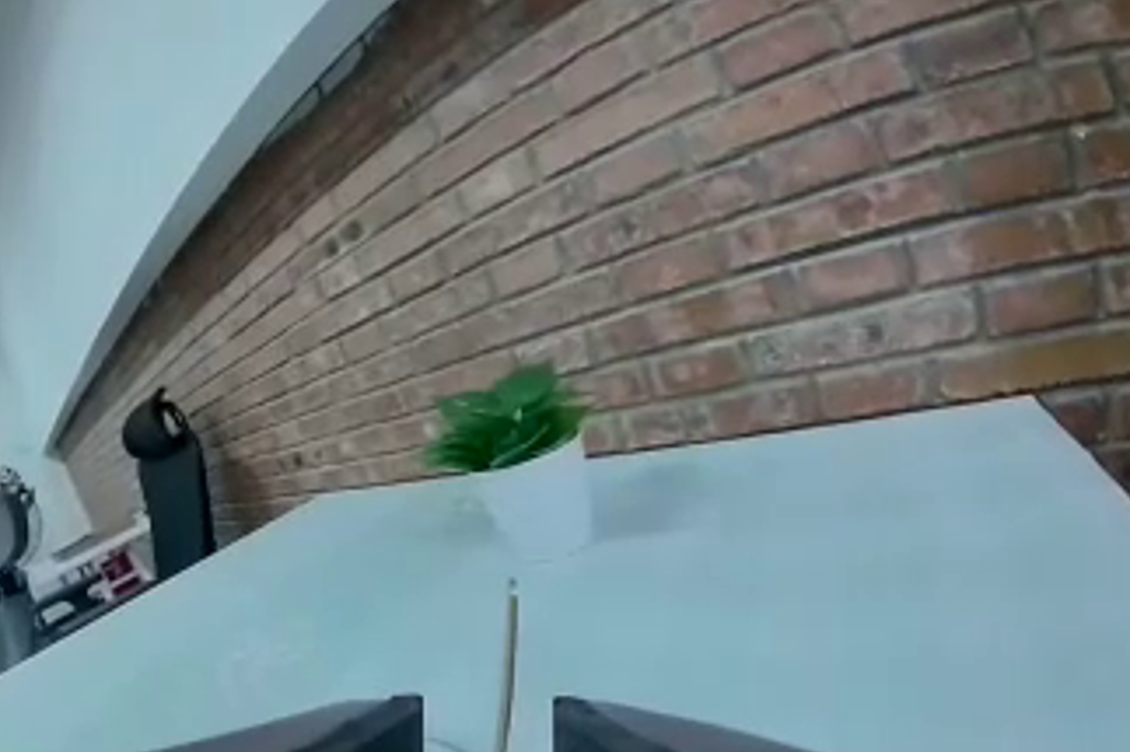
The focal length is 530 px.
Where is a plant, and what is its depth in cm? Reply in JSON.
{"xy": [523, 417], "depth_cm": 43.7}
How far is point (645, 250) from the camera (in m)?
0.560
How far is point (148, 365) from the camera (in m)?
1.566
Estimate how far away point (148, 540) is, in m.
1.808
